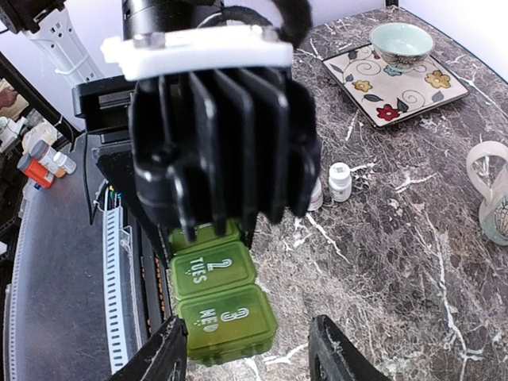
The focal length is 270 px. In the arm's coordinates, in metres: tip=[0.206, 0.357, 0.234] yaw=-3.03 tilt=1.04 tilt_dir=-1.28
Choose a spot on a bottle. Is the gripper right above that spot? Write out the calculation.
Bottle: at (339, 180)
Spot straight below the gripper: (254, 330)
Error right in the image ≈ 0.060 m
Error up in the image ≈ 0.169 m
Image right, in the arm's axes = (cos(yaw), sin(yaw)) = (cos(-3.03), sin(-3.03)) = (-0.994, -0.111)
Image up, in the arm's axes = (-sin(yaw), cos(yaw)) = (0.111, -0.994)
Move = error right × image right + error up × image up = 0.060 × (-0.994, -0.111) + 0.169 × (0.111, -0.994) = (-0.041, -0.175) m
New position = tip + move = (0.206, 0.357) + (-0.041, -0.175) = (0.165, 0.182) m
Distance to move = √((-0.041)² + (-0.175)²) = 0.180 m
Lined up (within 0.02 m)? 0.180 ≥ 0.02, so no
